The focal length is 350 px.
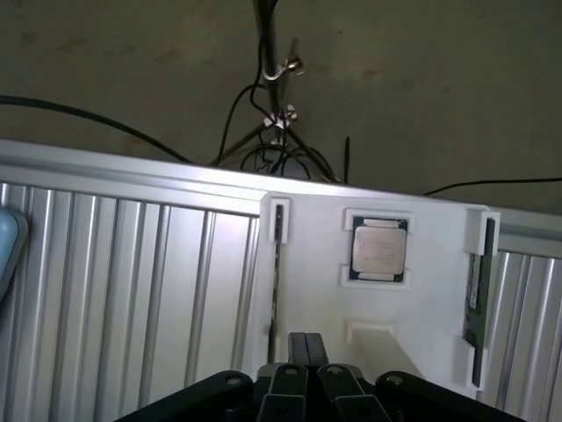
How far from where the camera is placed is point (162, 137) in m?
1.146

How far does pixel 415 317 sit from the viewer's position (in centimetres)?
29.4

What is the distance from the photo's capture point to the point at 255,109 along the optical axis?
1.146m

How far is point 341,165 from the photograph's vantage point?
45.05 inches

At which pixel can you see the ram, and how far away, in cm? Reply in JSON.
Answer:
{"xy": [477, 300], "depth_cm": 27.7}

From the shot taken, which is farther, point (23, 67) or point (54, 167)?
point (23, 67)

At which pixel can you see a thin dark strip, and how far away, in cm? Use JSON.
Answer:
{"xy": [277, 290], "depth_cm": 28.9}

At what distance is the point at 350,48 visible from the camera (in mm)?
1148

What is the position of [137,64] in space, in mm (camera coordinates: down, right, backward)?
(-502, -478, -1146)

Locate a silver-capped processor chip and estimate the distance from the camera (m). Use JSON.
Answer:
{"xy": [379, 248], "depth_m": 0.280}

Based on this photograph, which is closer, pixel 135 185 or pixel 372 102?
pixel 135 185

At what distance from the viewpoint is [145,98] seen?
1146 mm

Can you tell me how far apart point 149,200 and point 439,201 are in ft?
0.820

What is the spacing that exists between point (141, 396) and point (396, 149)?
105.4 cm

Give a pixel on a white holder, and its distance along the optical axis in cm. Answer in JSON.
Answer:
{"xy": [413, 290], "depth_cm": 29.3}

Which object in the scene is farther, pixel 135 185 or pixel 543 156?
pixel 543 156

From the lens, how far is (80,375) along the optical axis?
306 mm

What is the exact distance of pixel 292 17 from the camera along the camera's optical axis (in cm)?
114.3

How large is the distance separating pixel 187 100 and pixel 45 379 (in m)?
0.997

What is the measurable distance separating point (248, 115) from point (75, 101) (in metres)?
0.583

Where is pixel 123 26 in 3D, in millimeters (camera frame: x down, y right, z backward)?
(-630, -525, -1145)
